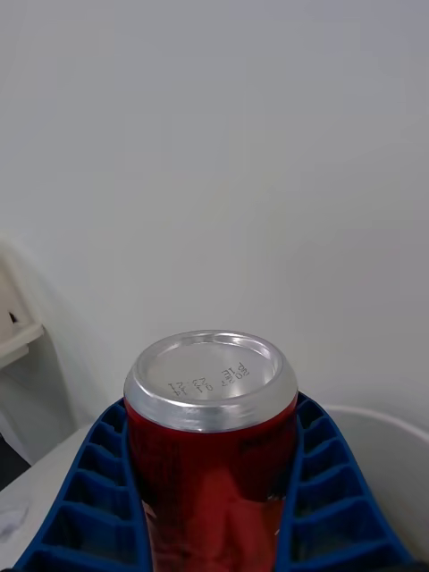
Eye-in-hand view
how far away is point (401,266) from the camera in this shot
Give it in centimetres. 22.8 cm.
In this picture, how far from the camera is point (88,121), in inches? 15.3 in.
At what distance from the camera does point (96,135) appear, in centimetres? 38.8 cm.
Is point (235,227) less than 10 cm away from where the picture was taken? No.
